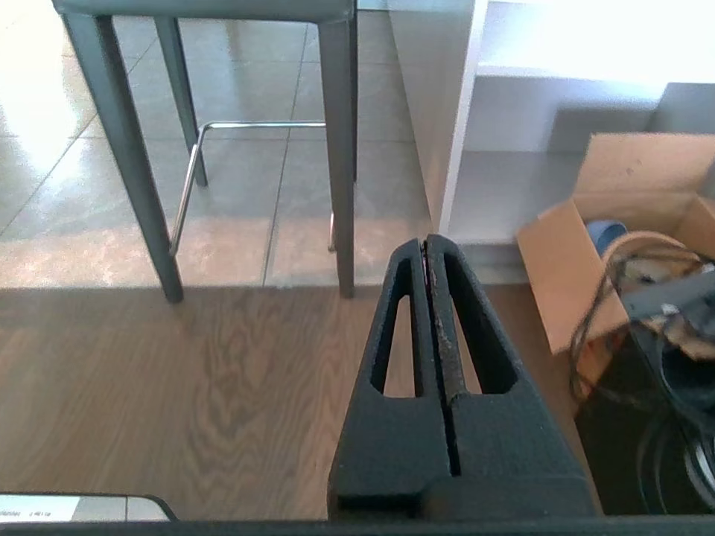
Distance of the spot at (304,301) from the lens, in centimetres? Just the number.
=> 97.2
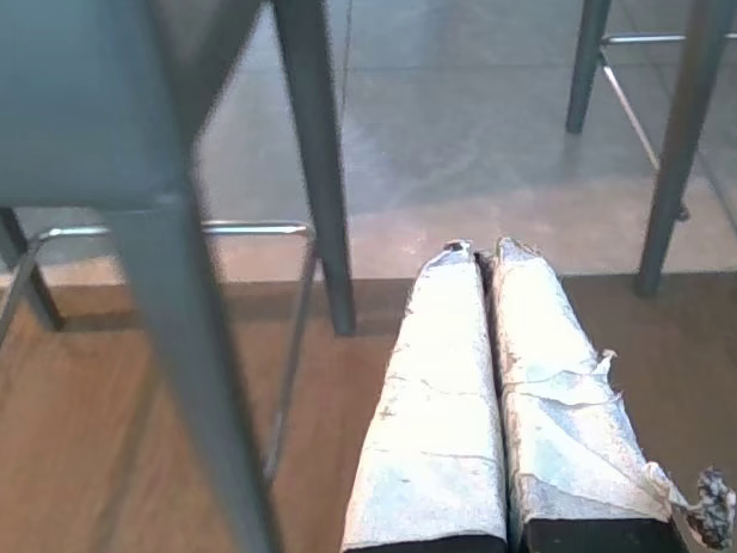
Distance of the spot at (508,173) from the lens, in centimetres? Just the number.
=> 123.9
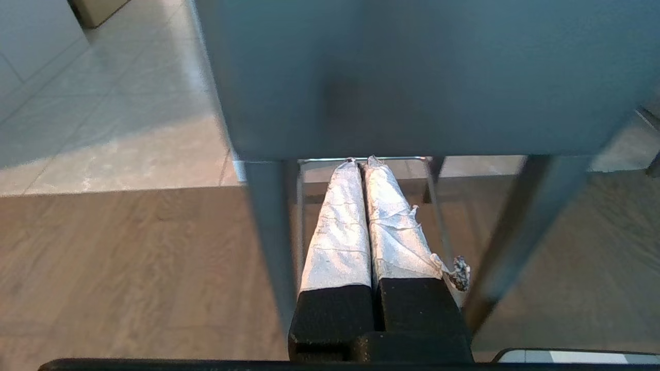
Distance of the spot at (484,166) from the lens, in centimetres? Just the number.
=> 109.1
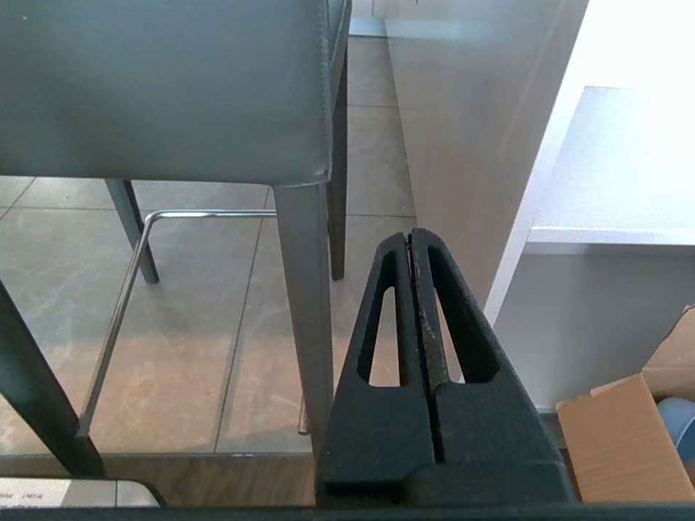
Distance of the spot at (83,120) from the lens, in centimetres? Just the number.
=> 31.7
